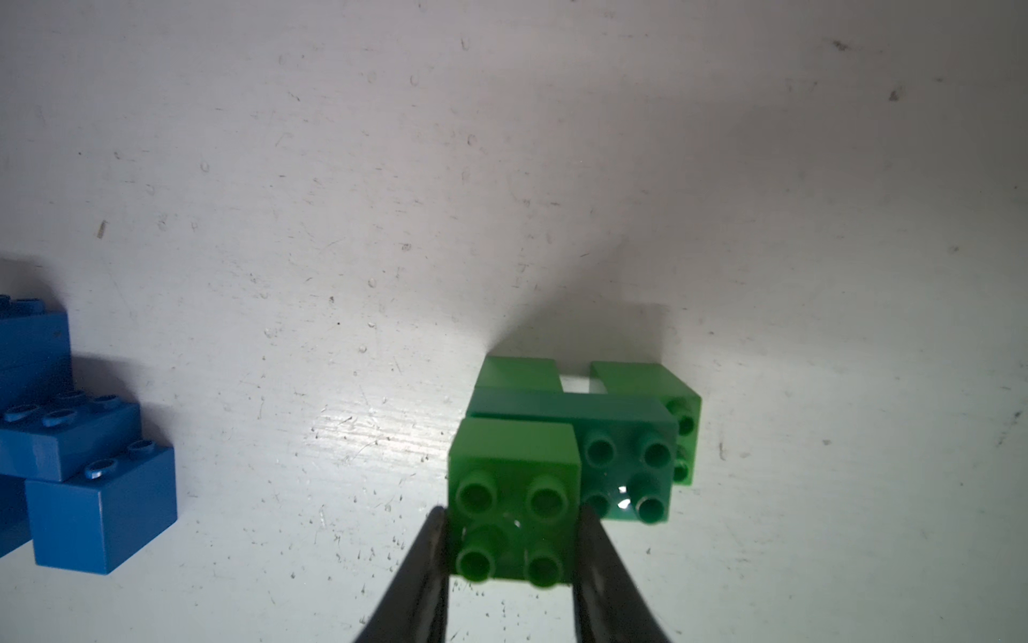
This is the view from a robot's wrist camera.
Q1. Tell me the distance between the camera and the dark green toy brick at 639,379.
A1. 0.145 m

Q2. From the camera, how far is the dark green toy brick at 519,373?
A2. 0.144 m

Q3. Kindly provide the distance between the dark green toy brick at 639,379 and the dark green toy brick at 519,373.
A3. 0.048 m

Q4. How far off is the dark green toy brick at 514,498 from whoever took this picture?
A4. 0.086 m

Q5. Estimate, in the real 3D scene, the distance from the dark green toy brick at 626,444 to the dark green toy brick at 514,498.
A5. 0.040 m

